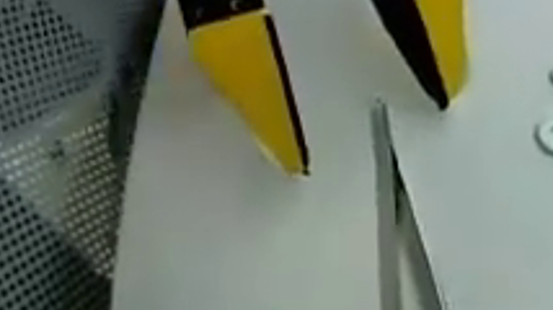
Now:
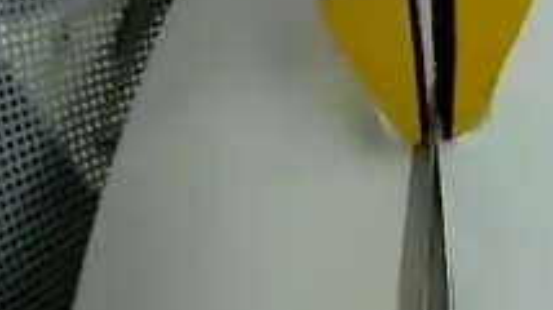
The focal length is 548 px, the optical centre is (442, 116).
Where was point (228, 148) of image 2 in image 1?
[222, 203]
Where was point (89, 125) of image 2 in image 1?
[95, 214]
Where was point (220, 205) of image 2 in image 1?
[224, 255]
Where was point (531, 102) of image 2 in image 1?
[489, 97]
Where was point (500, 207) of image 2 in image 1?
[479, 199]
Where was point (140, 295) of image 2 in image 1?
out of view
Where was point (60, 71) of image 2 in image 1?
[59, 170]
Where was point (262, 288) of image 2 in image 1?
out of view
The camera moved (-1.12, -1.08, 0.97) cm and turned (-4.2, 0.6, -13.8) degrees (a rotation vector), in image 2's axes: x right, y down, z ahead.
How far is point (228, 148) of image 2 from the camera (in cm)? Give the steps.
In image 1: (222, 203)
Lens distortion: too large to triangulate
Depth ≈ 14.7 cm
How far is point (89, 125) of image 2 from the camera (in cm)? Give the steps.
In image 1: (95, 214)
Lens distortion: too large to triangulate
Depth ≈ 15.9 cm
